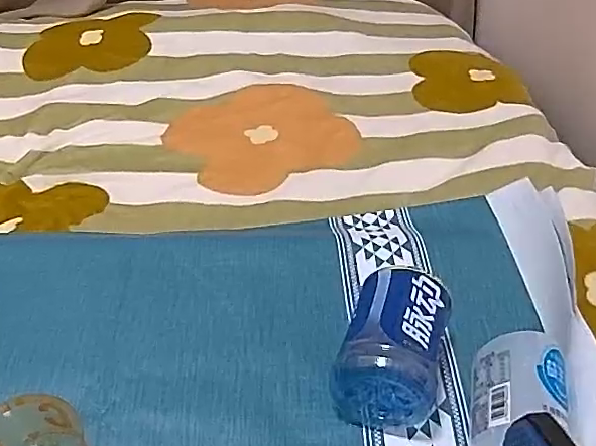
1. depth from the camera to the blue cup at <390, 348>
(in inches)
13.5 in or so.
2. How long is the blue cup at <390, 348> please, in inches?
Roughly 4.1 in.
